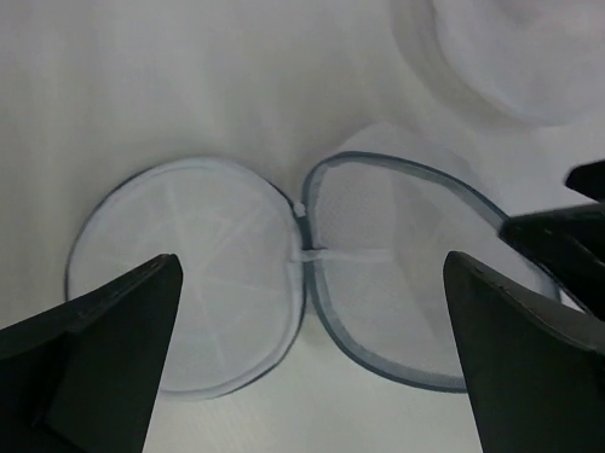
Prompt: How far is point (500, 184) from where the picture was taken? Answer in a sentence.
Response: I'd say 0.411 m.

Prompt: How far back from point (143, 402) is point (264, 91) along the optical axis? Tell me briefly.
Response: Looks like 0.239 m.

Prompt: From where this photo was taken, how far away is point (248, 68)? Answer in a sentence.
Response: I'd say 0.356 m.

